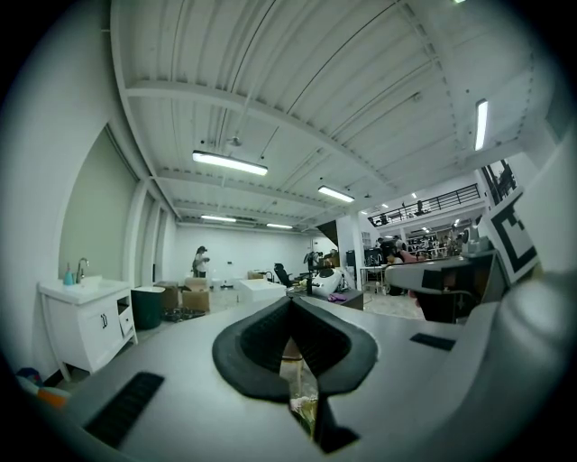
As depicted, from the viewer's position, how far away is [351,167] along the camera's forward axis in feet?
8.225

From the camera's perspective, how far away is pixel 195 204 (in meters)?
3.721

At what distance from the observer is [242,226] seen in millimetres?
4856

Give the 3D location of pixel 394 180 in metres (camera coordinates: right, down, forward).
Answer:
(2.580, -1.240, 2.758)

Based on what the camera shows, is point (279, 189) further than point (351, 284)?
No

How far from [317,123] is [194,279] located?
3.954 m

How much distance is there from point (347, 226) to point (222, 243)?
15.411ft

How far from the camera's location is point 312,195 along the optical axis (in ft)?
12.365

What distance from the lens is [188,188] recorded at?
2.903 meters

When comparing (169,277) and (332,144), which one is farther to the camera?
(169,277)

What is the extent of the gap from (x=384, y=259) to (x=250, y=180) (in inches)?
164.42

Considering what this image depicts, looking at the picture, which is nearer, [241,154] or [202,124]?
[202,124]

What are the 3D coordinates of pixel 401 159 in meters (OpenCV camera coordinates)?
(2.254, -1.432, 2.098)

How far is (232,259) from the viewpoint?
4.783 metres

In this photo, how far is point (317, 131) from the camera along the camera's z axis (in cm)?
166.2

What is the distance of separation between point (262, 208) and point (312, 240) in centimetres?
240.5

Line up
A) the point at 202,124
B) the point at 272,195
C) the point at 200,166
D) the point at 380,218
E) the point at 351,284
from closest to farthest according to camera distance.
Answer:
the point at 202,124
the point at 200,166
the point at 272,195
the point at 351,284
the point at 380,218

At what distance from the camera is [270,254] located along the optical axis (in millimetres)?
5271

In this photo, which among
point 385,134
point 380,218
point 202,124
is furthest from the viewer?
point 380,218

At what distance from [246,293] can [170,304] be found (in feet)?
5.658

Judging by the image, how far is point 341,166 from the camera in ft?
8.193

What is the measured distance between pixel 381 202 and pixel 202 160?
442.9 cm

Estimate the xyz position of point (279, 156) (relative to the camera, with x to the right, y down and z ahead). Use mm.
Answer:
(-168, -1296, 2217)
